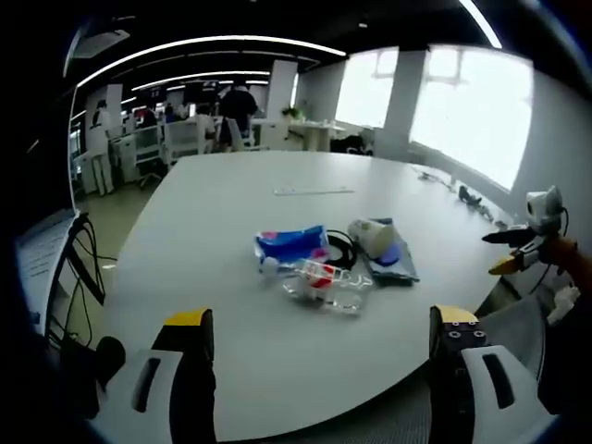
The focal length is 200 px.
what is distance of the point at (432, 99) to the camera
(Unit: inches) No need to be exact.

79 in

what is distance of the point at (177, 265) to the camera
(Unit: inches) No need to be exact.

12 in

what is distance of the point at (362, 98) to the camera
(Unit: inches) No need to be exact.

131 in

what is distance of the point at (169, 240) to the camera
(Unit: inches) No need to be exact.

14 in

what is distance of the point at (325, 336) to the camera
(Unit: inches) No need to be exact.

10 in

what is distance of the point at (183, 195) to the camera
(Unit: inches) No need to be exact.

21 in

